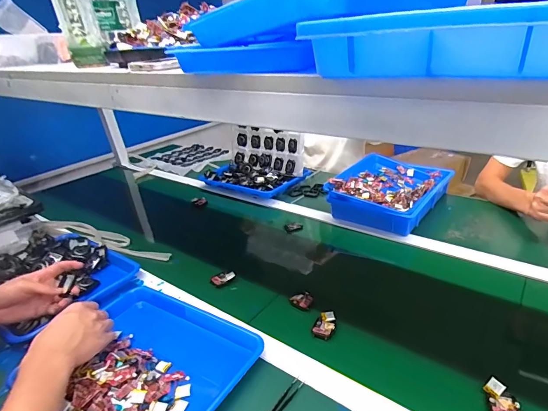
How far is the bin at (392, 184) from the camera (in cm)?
99.2
